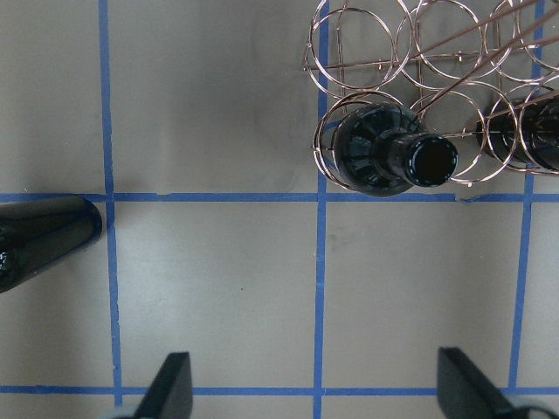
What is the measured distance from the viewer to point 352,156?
0.293m

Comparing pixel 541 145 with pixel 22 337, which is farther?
pixel 22 337

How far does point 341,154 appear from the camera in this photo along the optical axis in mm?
302

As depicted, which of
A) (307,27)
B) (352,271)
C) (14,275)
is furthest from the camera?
(352,271)

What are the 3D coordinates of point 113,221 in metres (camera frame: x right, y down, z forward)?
(-0.199, 0.017, 0.471)

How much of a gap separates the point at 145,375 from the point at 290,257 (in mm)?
231

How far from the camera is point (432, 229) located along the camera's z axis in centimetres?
47.1

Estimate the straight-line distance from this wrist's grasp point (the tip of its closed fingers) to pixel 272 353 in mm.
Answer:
352

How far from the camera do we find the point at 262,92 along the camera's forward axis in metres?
0.452

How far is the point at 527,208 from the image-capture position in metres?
0.467

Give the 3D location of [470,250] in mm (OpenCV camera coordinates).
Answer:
(218, 51, 473)

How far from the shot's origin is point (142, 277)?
0.479 meters

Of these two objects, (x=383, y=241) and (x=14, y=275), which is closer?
(x=14, y=275)

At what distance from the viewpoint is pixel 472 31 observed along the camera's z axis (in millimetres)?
443

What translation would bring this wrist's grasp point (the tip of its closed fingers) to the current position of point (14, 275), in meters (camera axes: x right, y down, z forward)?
(-0.226, -0.005, 0.160)

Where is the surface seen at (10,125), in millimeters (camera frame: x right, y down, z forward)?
(-312, -93, 457)

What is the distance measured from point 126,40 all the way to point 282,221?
10.48 inches

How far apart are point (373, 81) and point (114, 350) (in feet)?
1.443

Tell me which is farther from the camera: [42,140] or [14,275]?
[42,140]

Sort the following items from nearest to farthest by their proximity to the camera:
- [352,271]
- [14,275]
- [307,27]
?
[14,275] → [307,27] → [352,271]

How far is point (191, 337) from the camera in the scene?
1.599ft

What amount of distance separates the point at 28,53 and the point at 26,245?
246 mm

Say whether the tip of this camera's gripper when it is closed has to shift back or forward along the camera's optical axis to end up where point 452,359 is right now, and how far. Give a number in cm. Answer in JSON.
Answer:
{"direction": "back", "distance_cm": 2.6}

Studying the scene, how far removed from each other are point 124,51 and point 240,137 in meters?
0.159

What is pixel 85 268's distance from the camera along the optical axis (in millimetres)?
478

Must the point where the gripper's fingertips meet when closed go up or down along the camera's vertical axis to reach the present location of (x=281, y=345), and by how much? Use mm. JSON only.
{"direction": "down", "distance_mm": 107}

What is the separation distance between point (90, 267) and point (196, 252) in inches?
5.04
